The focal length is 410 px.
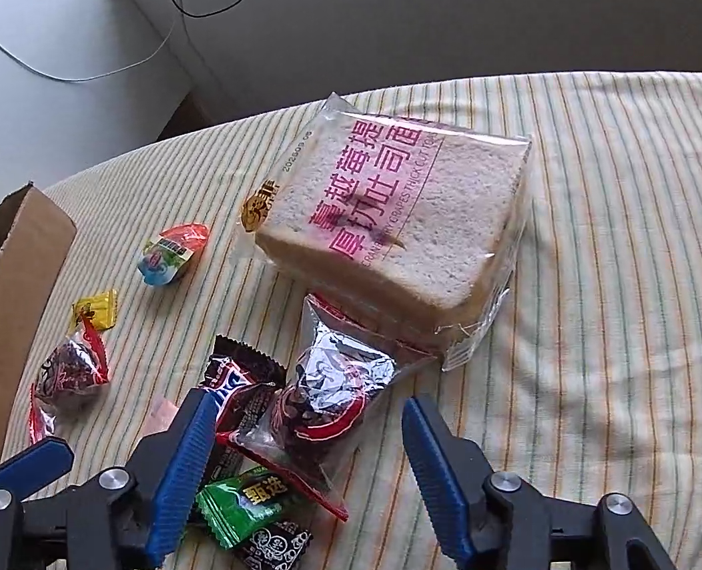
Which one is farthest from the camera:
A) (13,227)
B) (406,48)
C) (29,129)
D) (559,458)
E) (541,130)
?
(406,48)

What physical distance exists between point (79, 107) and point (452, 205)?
1.945 feet

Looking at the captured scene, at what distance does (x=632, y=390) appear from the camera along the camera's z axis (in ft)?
0.390

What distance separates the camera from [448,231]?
0.143 m

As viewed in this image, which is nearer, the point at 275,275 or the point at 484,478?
the point at 484,478

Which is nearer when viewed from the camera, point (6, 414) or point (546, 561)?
point (546, 561)

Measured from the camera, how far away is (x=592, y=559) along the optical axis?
0.191 feet

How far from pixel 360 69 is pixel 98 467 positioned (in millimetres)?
648

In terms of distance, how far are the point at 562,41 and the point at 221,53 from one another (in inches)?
22.14

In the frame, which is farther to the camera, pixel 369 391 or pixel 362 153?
pixel 362 153

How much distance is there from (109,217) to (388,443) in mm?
285

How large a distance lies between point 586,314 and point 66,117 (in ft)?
2.102

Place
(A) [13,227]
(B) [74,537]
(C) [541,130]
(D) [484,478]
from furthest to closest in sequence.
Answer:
1. (A) [13,227]
2. (C) [541,130]
3. (D) [484,478]
4. (B) [74,537]

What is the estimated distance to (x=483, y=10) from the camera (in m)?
0.473

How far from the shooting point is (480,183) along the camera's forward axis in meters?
0.143

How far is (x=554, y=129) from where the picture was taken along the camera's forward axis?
0.620 ft

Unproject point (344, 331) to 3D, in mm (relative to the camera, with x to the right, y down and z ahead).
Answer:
(-2, 16, 147)

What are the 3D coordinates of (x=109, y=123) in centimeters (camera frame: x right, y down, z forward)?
(-37.2, -26.0, 53.0)

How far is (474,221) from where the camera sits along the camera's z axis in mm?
140

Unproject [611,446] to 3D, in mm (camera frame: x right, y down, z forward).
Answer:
(91, 53, 112)

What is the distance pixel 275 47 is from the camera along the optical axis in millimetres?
594

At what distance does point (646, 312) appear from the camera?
13.1cm

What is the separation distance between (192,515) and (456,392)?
11.4 cm
